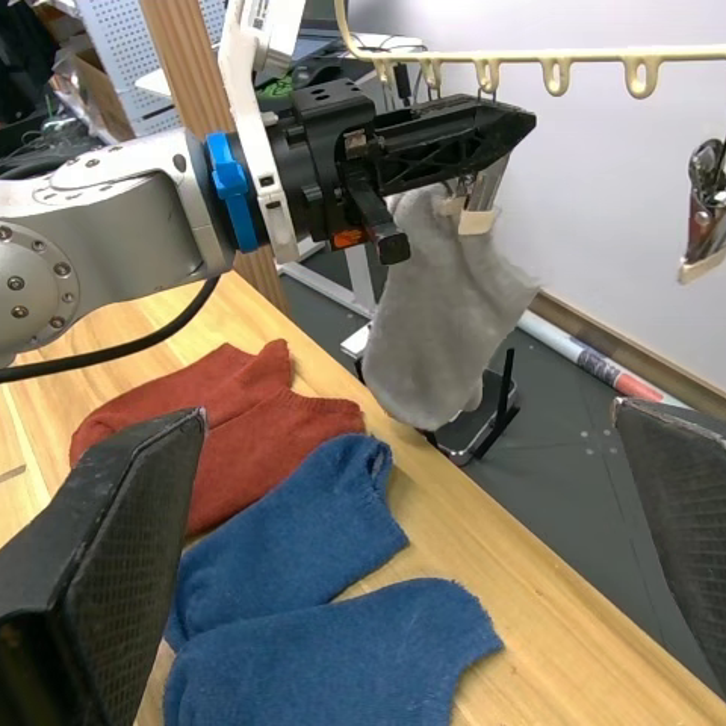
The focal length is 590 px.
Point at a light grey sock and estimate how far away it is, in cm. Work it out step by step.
Position in the image: (449, 303)
Edges: (380, 300), (516, 322)
Span in the image = √((516 - 380)² + (322 - 300)²) = 138 px
True span ≈ 8.1 cm
Depth = focal length × true span / span in the image = 590 × 8.1 / 138 = 34.6 cm
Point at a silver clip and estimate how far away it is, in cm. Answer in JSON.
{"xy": [719, 203], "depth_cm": 20.7}
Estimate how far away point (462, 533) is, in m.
0.367
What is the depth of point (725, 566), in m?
0.073
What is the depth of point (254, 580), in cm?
35.0
